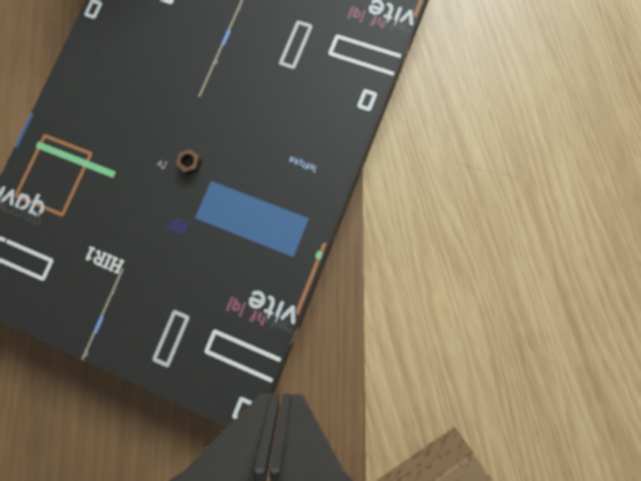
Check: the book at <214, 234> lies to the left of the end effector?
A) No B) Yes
B) Yes
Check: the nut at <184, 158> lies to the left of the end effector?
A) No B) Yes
B) Yes
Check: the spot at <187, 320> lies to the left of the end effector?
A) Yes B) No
A) Yes
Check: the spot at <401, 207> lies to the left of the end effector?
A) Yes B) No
B) No
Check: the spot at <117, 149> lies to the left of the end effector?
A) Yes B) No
A) Yes
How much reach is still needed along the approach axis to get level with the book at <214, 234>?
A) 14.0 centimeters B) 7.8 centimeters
B) 7.8 centimeters
